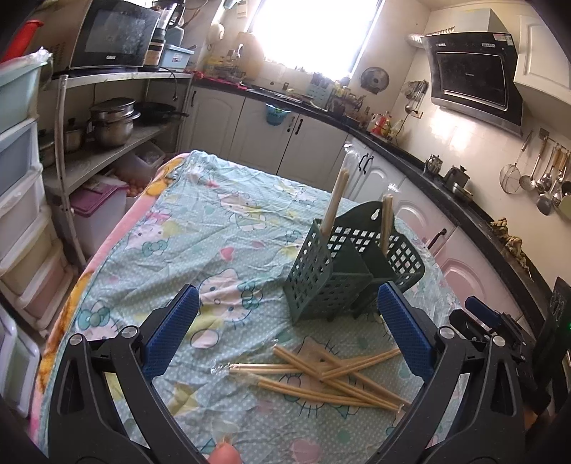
* **viewer distance to the spot at pixel column 454, row 317 (inches):** 6.0
* **estimated depth of the spot at pixel column 165, row 237 (inches):** 11.9
* **farther object (the spot at pixel column 300, row 365 | the spot at pixel column 391, row 75):** spot at pixel column 391, row 75
* **viewer distance to the spot at pixel column 218, row 121 (inches):** 56.7
* **depth to the spot at pixel column 303, row 194 (inches):** 23.3
